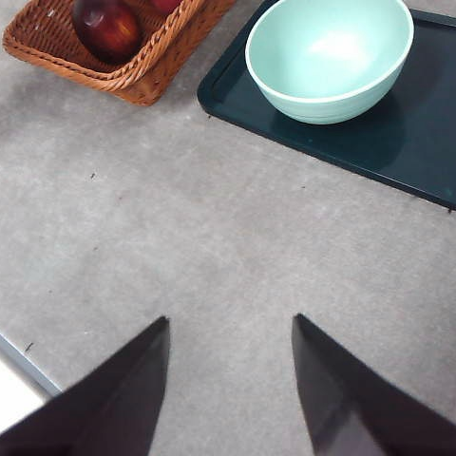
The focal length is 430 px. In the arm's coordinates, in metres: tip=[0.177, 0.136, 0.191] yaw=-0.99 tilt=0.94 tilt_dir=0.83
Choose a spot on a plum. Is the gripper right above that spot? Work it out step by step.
Plum: at (107, 27)
Spot straight below the gripper: (316, 409)
Gap right in the image ≈ -0.155 m
Gap up in the image ≈ 0.330 m
Image right, in the arm's axes = (cos(yaw), sin(yaw)) = (cos(-0.99), sin(-0.99)) = (0.549, -0.836)
Image up, in the arm's axes = (-sin(yaw), cos(yaw)) = (0.836, 0.549)
Move = gap right · image right + gap up · image up = -0.155 · (0.549, -0.836) + 0.330 · (0.836, 0.549) = (0.191, 0.311) m
Goal = tip + move = (0.177, 0.136) + (0.191, 0.311) = (0.368, 0.447) m
Distance to move = √(0.191² + 0.311²) = 0.365 m
Lined up (within 0.02 m)? 0.365 ≥ 0.02, so no
